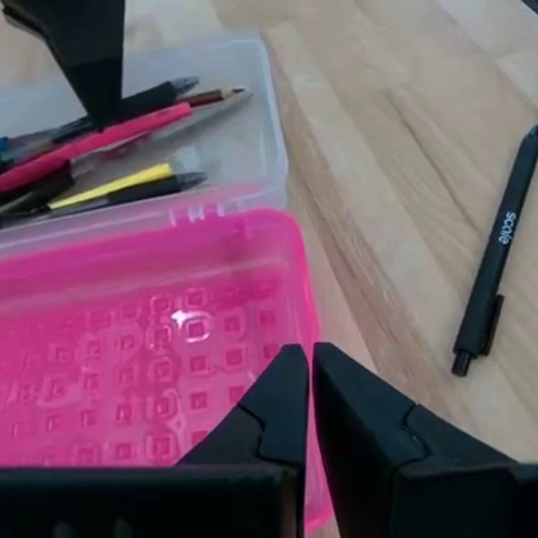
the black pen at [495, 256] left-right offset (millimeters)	right by 98
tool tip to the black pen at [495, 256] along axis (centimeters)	11.5
